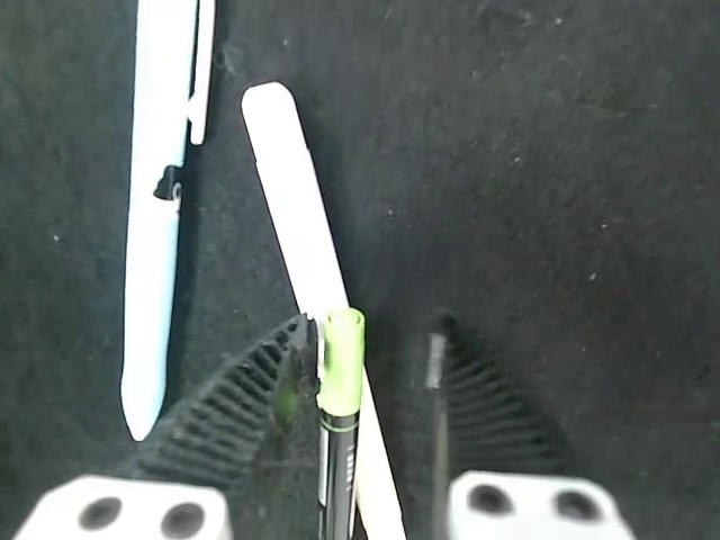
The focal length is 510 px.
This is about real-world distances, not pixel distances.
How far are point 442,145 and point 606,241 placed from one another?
48 millimetres

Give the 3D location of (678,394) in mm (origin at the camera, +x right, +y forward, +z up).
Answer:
(91, 143, -36)

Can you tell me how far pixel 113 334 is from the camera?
14.4 centimetres

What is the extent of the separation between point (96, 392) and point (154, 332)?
0.103 ft

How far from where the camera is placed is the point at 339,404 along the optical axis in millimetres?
122

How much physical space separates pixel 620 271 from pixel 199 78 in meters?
0.114

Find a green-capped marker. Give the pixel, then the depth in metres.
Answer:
(339, 360), 0.118 metres

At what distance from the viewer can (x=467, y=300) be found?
13.6cm

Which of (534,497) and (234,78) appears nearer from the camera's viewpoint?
(534,497)

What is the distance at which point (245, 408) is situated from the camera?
0.325 feet

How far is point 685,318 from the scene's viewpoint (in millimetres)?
135

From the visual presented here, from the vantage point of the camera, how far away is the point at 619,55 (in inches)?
4.49

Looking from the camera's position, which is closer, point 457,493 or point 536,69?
point 457,493

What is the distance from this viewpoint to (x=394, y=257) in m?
0.133

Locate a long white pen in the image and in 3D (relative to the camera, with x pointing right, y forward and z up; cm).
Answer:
[295,214], at (-1.4, 12.4, 1.2)

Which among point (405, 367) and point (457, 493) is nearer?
point (457, 493)

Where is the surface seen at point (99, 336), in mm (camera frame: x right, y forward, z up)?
(-72, 144, -21)

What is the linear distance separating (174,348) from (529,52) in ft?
0.388

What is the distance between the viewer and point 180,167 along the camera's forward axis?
123 mm
